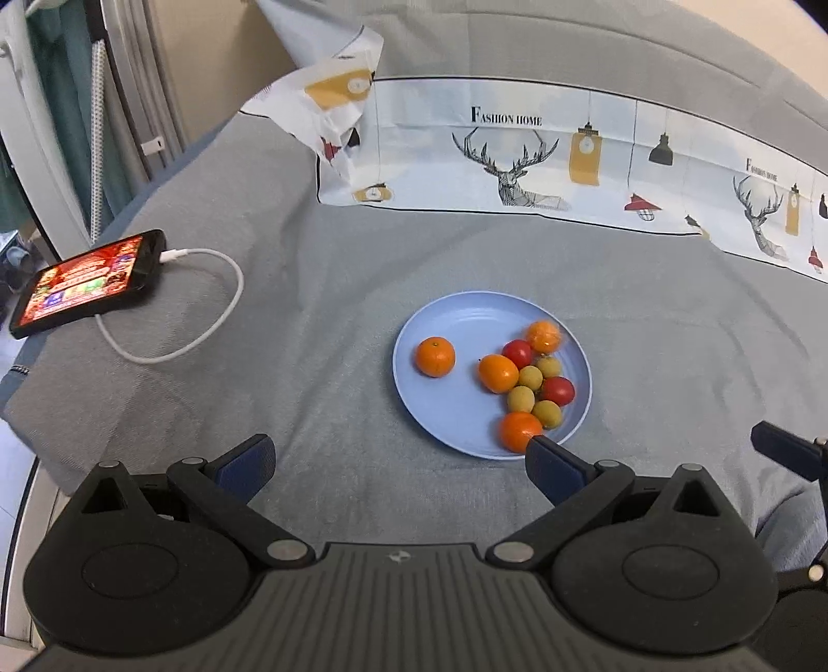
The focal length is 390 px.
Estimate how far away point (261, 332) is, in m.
0.35
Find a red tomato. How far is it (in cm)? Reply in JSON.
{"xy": [559, 391], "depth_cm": 34.2}
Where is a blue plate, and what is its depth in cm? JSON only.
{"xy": [453, 407], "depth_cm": 35.2}
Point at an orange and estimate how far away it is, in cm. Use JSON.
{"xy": [435, 353], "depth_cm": 36.0}
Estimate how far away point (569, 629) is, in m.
0.04
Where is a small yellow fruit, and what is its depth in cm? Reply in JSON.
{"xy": [521, 397], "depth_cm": 33.6}
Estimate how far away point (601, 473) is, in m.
0.09
